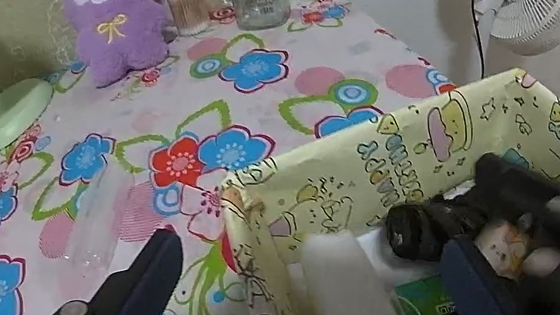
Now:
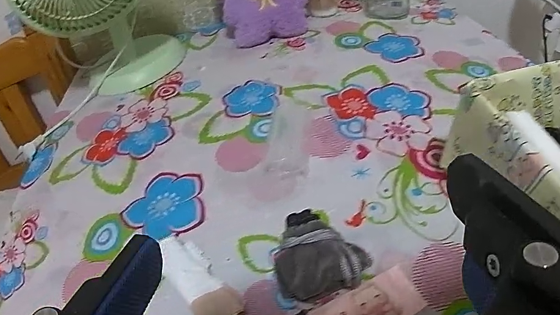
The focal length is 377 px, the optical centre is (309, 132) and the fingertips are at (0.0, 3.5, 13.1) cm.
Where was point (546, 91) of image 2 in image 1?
[395, 155]
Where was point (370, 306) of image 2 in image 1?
out of view
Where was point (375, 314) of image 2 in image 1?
out of view
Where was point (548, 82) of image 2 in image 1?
[396, 142]
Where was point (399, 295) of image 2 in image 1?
out of view
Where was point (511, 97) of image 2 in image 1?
[319, 181]
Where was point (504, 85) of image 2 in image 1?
[296, 169]
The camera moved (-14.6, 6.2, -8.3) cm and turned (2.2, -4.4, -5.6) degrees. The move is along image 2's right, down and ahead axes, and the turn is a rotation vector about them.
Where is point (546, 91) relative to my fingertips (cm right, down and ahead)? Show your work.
Match in image 1: (395, 155)
Lens distortion: too large to triangulate
Depth: about 28.1 cm
Right of the camera: about 20.7 cm
Down from the camera: about -3.6 cm
Offset = (right, down, depth) - fingertips = (20.7, -3.6, 28.1) - (0.0, 3.5, 13.1) = (20.7, -7.1, 15.0) cm
Would the fingertips close on that exact spot? no
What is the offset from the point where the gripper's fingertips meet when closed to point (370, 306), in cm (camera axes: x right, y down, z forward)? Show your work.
Match in image 1: out of view, so can't triangulate
Depth: about 22.9 cm
Right of the camera: about 4.1 cm
Down from the camera: about 11.5 cm
Offset = (right, down, depth) - fingertips = (4.1, 11.5, 22.9) - (0.0, 3.5, 13.1) = (4.1, 8.0, 9.8) cm
Would the fingertips close on that exact spot? no
